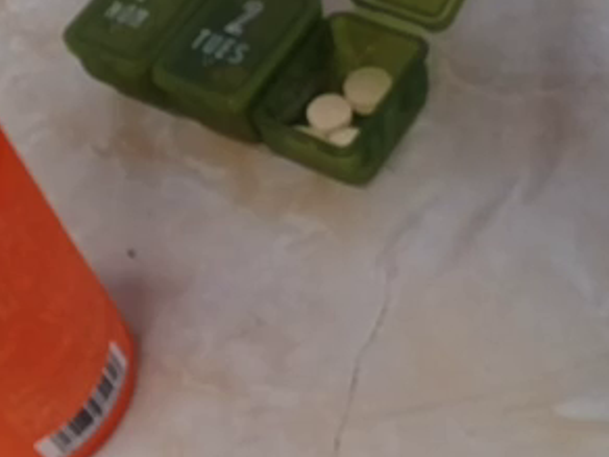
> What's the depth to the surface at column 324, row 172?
Its depth is about 24.9 centimeters.
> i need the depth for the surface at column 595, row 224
I'd say 23.9 centimeters.
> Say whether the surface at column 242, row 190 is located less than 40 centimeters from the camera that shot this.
yes
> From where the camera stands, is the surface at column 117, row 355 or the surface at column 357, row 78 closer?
Should be the surface at column 117, row 355.
